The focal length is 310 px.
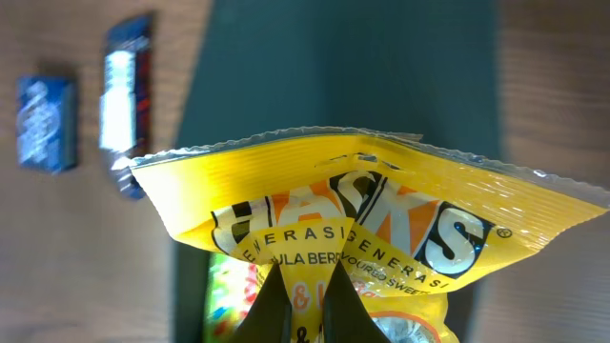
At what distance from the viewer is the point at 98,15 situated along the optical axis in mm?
255

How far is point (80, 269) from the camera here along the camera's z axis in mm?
296

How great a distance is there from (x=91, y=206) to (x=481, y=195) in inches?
12.45

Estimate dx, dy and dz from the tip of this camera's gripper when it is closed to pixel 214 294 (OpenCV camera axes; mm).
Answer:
(-75, 74, 173)

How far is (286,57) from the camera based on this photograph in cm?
24.7

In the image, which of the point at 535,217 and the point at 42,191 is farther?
the point at 42,191

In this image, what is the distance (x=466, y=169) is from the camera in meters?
0.085

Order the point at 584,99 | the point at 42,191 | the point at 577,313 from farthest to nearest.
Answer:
the point at 42,191 > the point at 577,313 > the point at 584,99

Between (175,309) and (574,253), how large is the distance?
13.91 inches

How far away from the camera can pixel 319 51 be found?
24.4 centimetres

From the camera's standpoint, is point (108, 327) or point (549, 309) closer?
point (549, 309)

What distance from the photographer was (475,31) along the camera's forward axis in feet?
0.761

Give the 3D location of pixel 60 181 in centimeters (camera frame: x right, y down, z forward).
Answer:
(-22.3, 1.1, 28.3)

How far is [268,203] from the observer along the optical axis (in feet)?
0.288

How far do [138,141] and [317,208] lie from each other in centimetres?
21.7

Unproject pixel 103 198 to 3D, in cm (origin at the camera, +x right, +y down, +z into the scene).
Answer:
(-18.2, 2.6, 28.2)

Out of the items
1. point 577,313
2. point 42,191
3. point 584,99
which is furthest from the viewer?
point 42,191

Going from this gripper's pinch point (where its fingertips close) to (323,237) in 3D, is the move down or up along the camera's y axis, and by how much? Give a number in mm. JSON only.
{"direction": "up", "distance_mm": 17}

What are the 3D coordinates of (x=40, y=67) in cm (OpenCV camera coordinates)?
(-22.8, -8.9, 26.6)

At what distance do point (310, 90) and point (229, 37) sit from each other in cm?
7.8

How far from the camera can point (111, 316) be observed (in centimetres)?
30.2

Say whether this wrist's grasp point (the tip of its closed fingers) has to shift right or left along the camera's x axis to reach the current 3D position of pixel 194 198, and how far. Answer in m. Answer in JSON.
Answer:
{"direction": "left", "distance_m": 0.029}

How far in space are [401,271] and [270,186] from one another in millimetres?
44

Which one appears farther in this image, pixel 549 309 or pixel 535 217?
pixel 549 309

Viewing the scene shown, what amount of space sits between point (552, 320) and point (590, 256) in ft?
0.207

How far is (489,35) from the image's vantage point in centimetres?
23.2

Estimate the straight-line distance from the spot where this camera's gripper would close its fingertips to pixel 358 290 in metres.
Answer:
0.018
